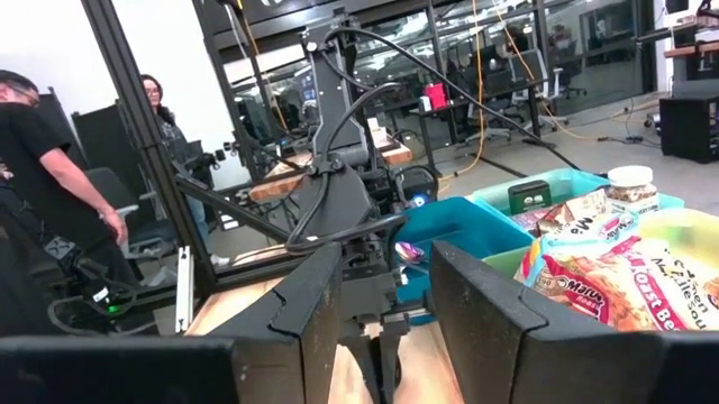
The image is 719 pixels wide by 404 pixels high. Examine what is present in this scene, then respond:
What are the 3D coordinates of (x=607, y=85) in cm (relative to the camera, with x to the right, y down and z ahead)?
(311.9, -141.0, 451.9)

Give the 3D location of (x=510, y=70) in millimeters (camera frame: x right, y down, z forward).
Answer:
(1755, -1475, 4168)

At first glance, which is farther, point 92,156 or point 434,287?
point 92,156

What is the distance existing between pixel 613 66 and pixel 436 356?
541.0cm

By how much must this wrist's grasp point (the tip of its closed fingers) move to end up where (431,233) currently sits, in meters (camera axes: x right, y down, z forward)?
(0.129, 0.047, 0.575)

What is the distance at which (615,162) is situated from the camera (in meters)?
3.071

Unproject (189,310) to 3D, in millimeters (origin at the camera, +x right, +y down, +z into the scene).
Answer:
(-288, 191, 622)

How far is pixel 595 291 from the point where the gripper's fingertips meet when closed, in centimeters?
26.0

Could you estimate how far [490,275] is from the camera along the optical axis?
0.080 meters

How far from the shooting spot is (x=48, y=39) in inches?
122.54

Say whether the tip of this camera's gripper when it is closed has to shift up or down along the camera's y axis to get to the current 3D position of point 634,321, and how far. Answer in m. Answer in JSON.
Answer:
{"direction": "down", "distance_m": 0.072}

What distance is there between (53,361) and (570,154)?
418.4 centimetres

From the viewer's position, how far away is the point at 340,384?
0.392m

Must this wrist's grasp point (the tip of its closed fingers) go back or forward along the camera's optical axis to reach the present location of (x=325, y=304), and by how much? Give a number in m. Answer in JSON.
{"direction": "back", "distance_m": 0.030}

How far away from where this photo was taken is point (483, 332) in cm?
7.2

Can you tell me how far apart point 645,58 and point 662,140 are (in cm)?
220.5

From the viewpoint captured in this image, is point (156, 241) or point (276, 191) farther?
point (156, 241)

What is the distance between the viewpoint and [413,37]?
4.303 m

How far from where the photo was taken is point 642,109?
4.214 meters

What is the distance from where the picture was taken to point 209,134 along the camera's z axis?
11.786ft

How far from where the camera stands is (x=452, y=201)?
674 millimetres

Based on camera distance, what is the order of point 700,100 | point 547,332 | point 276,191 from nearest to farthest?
1. point 547,332
2. point 276,191
3. point 700,100

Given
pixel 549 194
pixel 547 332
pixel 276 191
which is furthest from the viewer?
pixel 276 191

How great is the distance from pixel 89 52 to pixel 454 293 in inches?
166.41

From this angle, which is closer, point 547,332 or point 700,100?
point 547,332

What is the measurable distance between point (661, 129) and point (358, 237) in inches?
142.45
